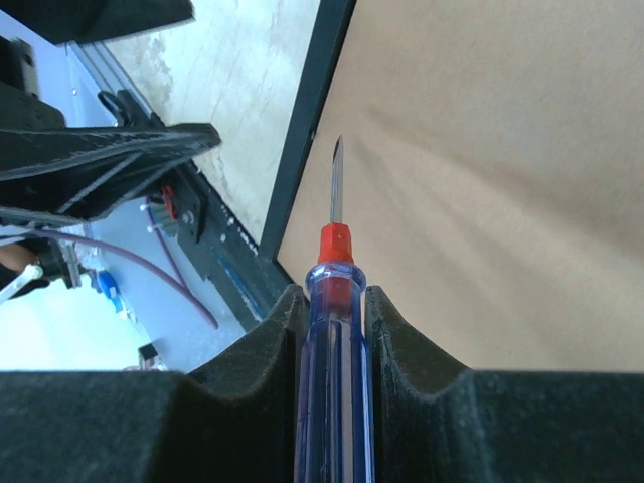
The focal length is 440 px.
Please report the distance between the lens and the spot at 36,313. Answer: 2.804 m
So how far away from us is the spot at 559,351 in this picture? Answer: 0.177 m
What's the camera-distance offset of the spot at 184,227 beyond the spot at 632,96? Answer: 0.368 m
the spot at 418,284 or the spot at 608,330 nearer to camera Answer: the spot at 608,330
Tell me how far into the scene the spot at 181,445 sits, measured from the camera. Answer: 0.036 m
